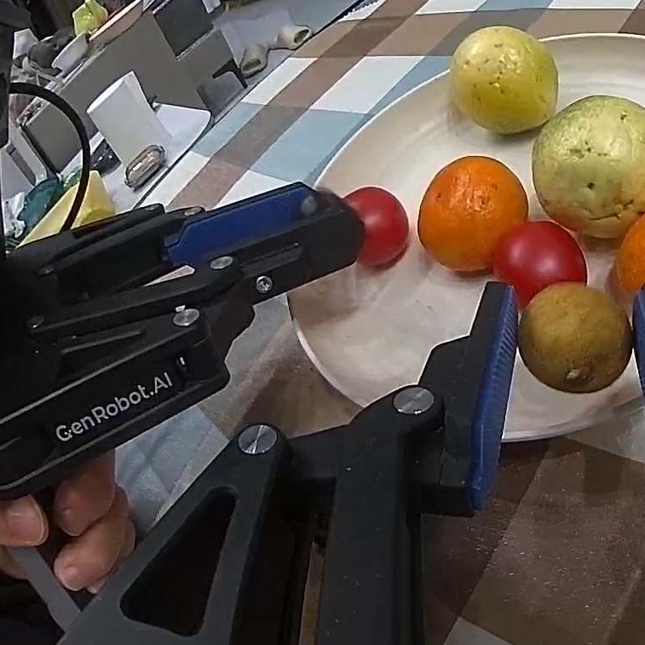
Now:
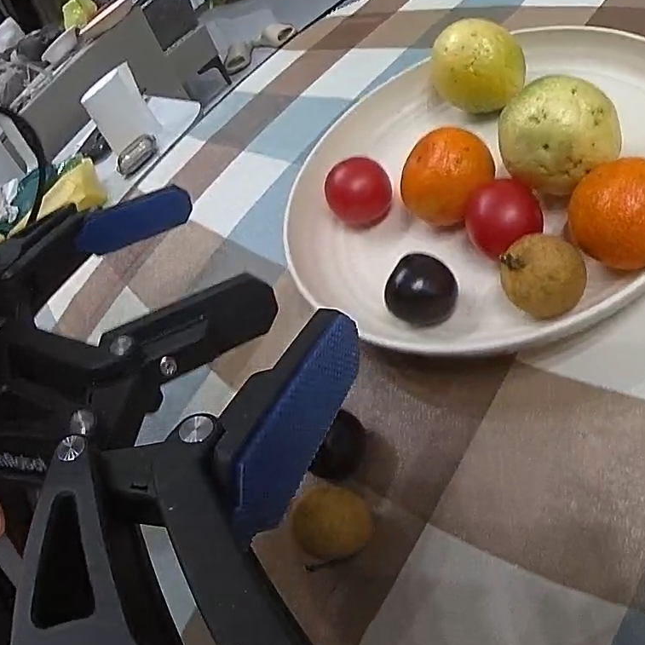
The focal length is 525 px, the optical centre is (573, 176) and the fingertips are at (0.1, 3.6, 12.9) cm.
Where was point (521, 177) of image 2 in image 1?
[560, 219]
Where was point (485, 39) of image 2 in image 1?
[511, 50]
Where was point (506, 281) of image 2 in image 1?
[547, 349]
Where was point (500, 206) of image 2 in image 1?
[536, 256]
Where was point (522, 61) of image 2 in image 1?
[554, 74]
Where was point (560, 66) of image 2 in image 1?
[596, 78]
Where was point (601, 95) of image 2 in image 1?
out of view
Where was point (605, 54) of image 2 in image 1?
out of view
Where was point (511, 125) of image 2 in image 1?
[549, 158]
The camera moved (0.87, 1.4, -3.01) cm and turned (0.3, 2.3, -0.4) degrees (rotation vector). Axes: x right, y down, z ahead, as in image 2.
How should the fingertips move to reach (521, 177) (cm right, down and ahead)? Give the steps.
Same point in image 1: (560, 219)
Lens distortion: small
Without the rotation = (560, 219) rotated by (-0.3, -2.3, 0.4) degrees = (539, 222)
Shift in y = 222 − 177 = 45 px
Pixels from centre = 222 − 176 = 46 px
Depth = (focal length × move down − pixels from centre × move ahead) ÷ shift = (525 × 1.4 − 46 × (-3.01)) ÷ 45 = (735 − (-138.46)) ÷ 45 = 873.46 ÷ 45 = 19.4 cm
Right of the camera = (x − centre x) × depth ÷ focal length = (521 − 573) × 19.4 ÷ 525 = -1.9 cm
Down from the camera = (y − centre y) × depth ÷ focal length = (177 − 176) × 19.4 ÷ 525 = 0.0 cm
From the fingertips = (right, down, depth) − fingertips = (-1.9, 0.0, 19.4) − (0.1, 3.6, 12.9) = (-2.0, -3.6, 6.5) cm
Would closing now pinch that exact spot? no
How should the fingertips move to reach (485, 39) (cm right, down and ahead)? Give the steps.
Same point in image 1: (511, 50)
Lens distortion: too large to triangulate
Depth ≈ 24.9 cm
Right of the camera ≈ -4.3 cm
Down from the camera ≈ -6.7 cm
From the fingertips = (right, down, depth) − fingertips = (-4.3, -6.7, 24.9) − (0.1, 3.6, 12.9) = (-4.4, -10.3, 12.0) cm
Would closing now pinch that exact spot? no
